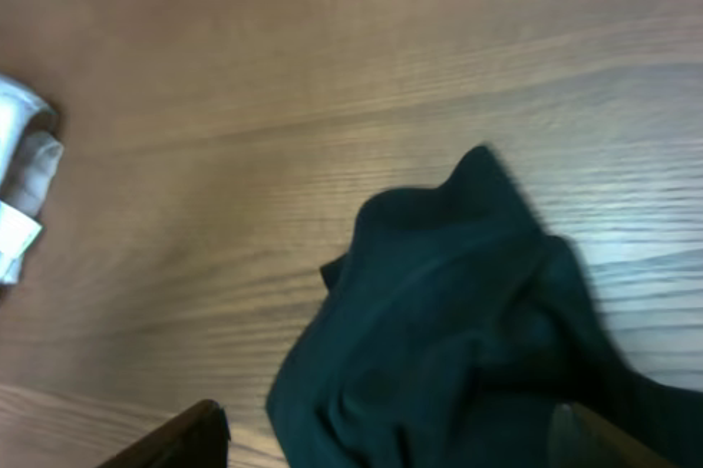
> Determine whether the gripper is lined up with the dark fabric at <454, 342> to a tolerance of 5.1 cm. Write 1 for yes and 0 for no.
0
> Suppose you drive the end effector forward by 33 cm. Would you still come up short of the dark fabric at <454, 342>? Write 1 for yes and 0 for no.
0
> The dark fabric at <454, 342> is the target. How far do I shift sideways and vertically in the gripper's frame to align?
right: 3.5 cm; down: 7.5 cm
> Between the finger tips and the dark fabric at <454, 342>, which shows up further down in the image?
the finger tips
